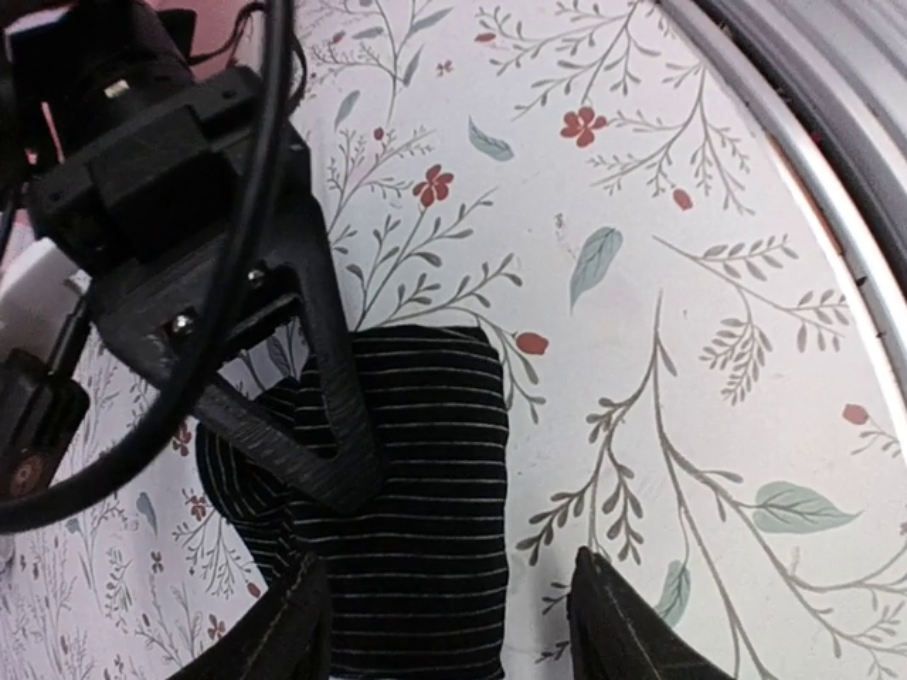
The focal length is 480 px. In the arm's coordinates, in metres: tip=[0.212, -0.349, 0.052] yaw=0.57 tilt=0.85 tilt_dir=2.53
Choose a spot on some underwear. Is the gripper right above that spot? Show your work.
Underwear: pixel (417, 563)
Spot straight below the gripper: (504, 555)
Gap right in the image: about -0.017 m
Gap up in the image: about -0.001 m
Image right, in the arm's axes = (cos(yaw), sin(yaw)) = (cos(0.57), sin(0.57)) = (0.842, 0.540)
Image up, in the arm's axes = (-sin(yaw), cos(yaw)) = (-0.540, 0.842)
Move = gap right * image right + gap up * image up = -0.017 * (0.842, 0.540) + (-0.001) * (-0.540, 0.842) = (-0.014, -0.010) m
Goal = tip + move = (0.212, -0.349) + (-0.014, -0.010) = (0.198, -0.359) m
Distance to move = sqrt((-0.014)^2 + (-0.010)^2) = 0.017 m
Lined up (within 0.02 m)? 0.017 < 0.02, so yes
